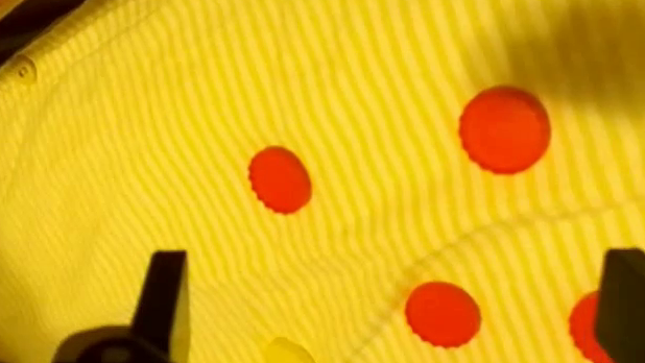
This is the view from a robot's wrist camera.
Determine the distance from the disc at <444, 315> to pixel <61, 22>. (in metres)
Best guess: 0.237 m.
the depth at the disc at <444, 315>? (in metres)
Approximately 0.336 m.
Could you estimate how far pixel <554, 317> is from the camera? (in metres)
Approximately 0.310 m.
